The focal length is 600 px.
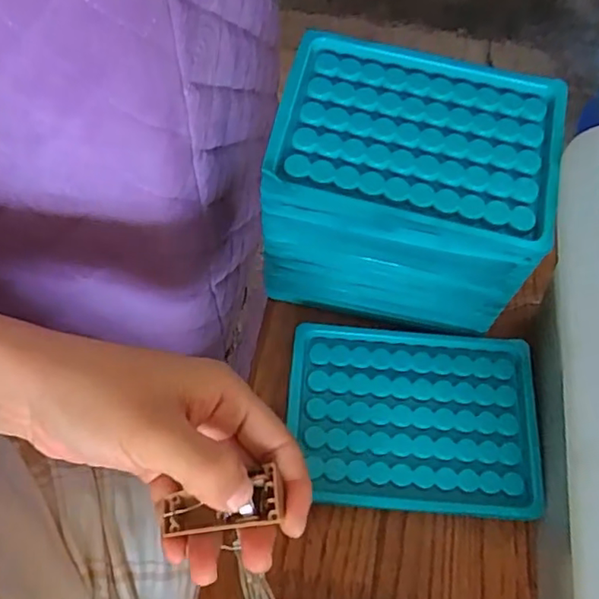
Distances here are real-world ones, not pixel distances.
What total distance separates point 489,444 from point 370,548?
8.3 centimetres

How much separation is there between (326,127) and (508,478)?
200 mm

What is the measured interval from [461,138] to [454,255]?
0.181ft

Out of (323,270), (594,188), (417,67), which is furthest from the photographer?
(323,270)

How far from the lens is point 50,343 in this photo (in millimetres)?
236

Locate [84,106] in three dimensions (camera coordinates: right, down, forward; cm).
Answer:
(-8.8, -7.9, 24.5)

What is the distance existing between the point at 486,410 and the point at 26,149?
0.865ft

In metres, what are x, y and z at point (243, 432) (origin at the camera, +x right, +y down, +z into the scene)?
(-0.022, 0.053, 0.241)

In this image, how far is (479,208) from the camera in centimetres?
26.8

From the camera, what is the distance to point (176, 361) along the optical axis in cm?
24.3

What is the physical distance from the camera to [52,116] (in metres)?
0.252

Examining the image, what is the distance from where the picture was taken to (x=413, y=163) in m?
0.275

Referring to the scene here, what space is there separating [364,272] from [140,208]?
11.8cm

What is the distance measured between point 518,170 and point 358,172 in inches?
2.92

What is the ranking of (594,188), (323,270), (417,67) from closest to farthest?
(594,188) < (417,67) < (323,270)

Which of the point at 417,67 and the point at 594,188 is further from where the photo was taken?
the point at 417,67

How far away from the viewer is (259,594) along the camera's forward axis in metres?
0.249

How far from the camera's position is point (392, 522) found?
0.312 m

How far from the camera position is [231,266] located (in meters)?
0.416

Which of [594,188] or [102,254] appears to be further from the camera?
[102,254]

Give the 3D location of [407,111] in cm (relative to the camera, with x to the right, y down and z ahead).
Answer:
(5.1, -8.9, 28.5)

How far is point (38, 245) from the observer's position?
1.068 feet
